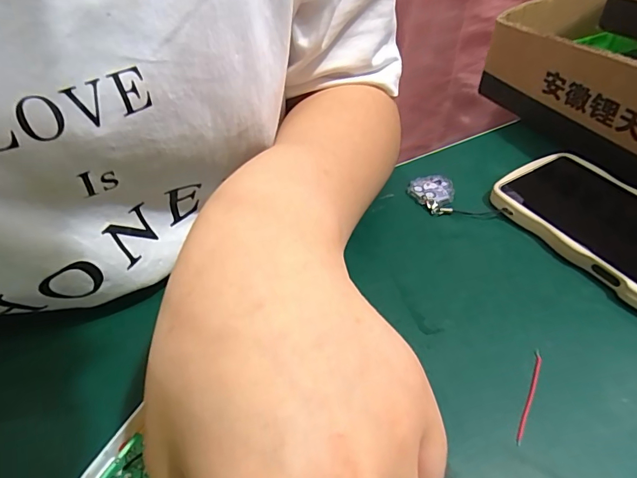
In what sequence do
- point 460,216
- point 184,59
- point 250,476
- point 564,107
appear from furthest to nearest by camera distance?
point 564,107 > point 460,216 > point 184,59 > point 250,476

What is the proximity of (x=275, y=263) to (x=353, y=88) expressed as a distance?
173 mm

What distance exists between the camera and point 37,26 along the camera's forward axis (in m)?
0.160

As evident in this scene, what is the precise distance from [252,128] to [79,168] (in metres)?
0.087

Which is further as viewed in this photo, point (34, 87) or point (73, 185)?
point (73, 185)

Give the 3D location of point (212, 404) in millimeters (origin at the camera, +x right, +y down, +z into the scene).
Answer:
(-26, 41, 107)

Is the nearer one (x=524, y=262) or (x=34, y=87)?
(x=34, y=87)

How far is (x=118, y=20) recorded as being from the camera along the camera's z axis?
0.167m

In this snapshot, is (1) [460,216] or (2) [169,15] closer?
(2) [169,15]

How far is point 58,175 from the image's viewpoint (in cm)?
17.7

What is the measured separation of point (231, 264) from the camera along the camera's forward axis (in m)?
0.123

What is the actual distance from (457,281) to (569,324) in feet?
0.204

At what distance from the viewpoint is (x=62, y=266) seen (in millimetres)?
194

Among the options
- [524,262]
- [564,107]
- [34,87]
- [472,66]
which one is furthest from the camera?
[472,66]

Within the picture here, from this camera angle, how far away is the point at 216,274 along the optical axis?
12.2 cm

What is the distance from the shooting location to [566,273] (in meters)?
0.258

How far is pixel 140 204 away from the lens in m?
0.224

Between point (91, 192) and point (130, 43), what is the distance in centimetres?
6.6

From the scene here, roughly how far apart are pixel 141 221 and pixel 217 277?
0.127m

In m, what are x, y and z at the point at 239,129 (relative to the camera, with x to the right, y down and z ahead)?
(-0.041, -0.057, 0.225)

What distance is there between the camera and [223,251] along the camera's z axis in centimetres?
12.6

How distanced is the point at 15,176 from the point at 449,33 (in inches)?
17.91

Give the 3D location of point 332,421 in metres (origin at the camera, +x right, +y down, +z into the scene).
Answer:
(0.004, 0.045, 0.107)
